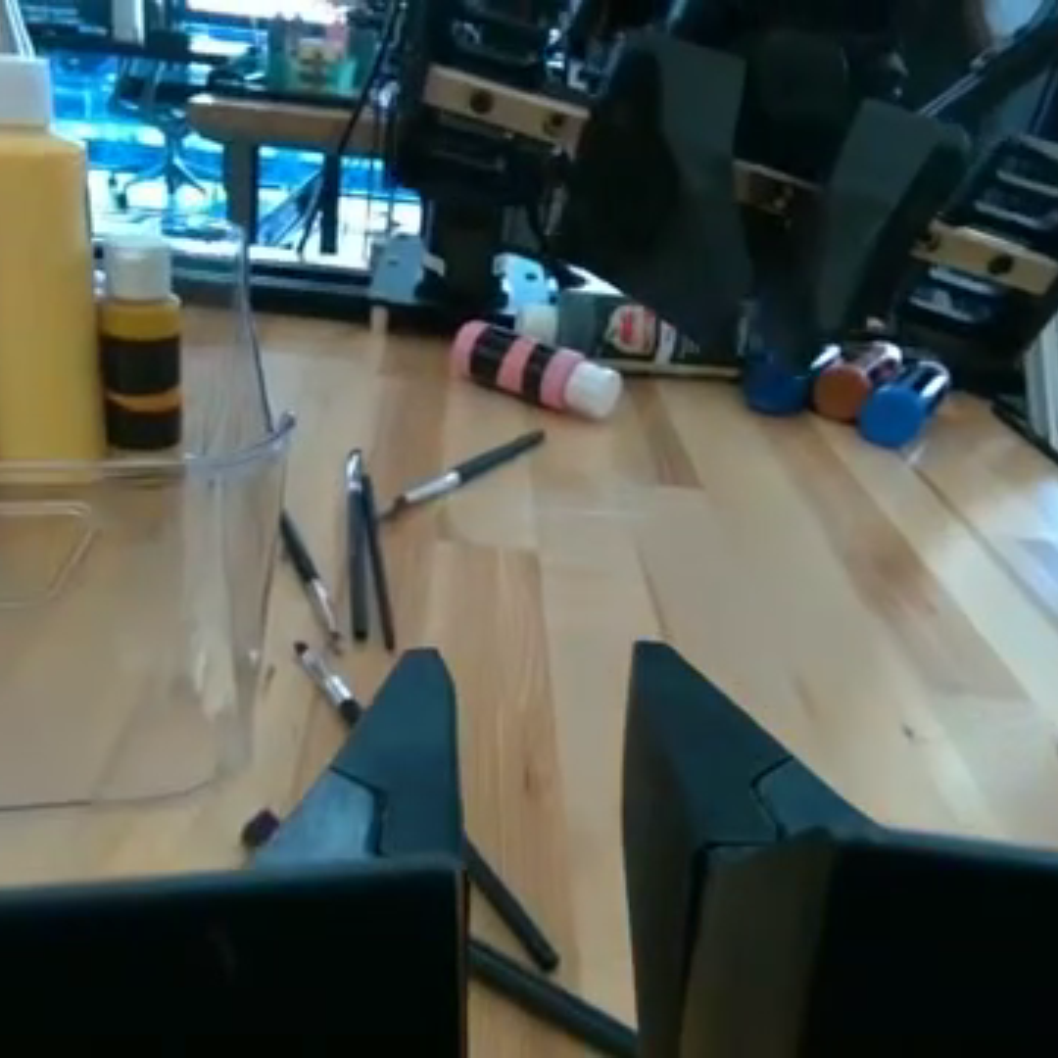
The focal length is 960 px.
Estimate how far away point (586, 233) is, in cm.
24.2
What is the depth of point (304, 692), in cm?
30.8
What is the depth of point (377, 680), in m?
0.32
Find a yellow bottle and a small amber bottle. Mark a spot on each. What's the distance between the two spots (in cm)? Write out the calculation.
Yellow bottle: pixel (19, 166), depth: about 33.8 cm
Small amber bottle: pixel (142, 321), depth: about 38.9 cm
Difference across the image: about 5.3 cm
Depth difference = 38.9 - 33.8 = 5.1 cm
Straight-line distance = sqrt(difference across the image^2 + depth difference^2) = sqrt(5.3^2 + 5.1^2) = 7.4 cm
